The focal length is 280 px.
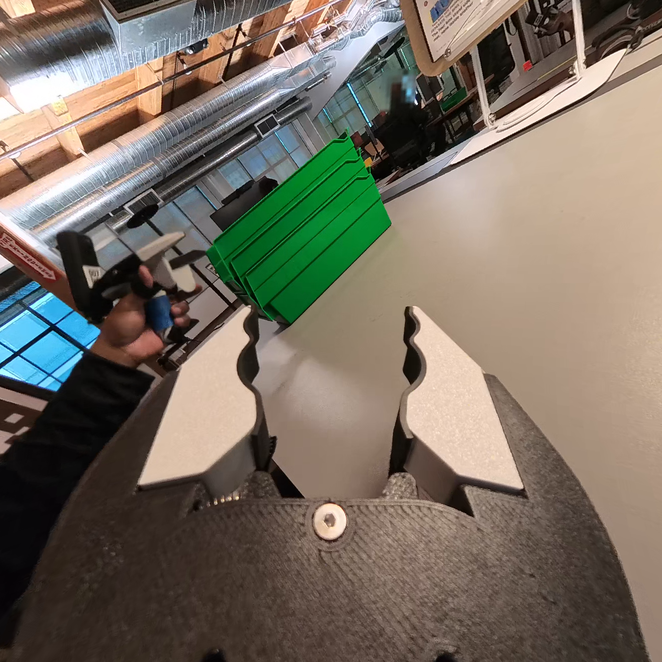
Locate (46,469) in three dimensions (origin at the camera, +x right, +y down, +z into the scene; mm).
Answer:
(-344, 167, 335)

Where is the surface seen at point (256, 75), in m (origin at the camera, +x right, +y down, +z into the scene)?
(-1.294, -4.453, 4.838)

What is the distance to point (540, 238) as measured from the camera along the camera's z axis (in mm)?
216

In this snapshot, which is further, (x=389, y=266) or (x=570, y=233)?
(x=389, y=266)

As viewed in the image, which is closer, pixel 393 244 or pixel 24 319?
pixel 393 244

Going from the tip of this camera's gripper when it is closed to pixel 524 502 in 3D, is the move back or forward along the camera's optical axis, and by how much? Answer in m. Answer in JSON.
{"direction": "back", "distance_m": 0.095}

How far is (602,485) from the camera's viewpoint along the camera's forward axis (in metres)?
0.096

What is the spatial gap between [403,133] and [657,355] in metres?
4.410

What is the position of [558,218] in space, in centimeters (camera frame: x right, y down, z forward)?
(18.0, -8.9, 22.0)

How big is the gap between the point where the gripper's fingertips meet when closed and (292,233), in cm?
28.8

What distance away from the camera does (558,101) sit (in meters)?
0.424

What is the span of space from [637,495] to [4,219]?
201.03 inches

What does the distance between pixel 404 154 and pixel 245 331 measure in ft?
14.724

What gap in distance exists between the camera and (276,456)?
21.5 cm

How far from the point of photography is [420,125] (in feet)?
11.633

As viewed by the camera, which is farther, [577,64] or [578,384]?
[577,64]

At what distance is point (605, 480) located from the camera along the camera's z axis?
9.6 cm

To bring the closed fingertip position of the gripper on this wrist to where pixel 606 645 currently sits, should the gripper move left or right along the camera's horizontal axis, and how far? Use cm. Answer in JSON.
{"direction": "right", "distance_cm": 4.2}

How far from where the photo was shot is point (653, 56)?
1.119ft

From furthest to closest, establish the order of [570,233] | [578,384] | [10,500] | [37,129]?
[37,129] → [10,500] → [570,233] → [578,384]

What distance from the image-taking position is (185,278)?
1.543 feet

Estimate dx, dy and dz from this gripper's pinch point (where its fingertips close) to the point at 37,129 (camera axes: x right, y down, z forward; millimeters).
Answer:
(-3433, -2345, 3100)

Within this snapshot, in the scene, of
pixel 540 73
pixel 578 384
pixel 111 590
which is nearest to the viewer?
pixel 111 590

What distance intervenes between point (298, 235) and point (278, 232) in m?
0.031

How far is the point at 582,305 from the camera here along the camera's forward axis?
0.151 m

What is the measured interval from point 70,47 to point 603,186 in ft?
10.526

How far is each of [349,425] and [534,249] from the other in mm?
191
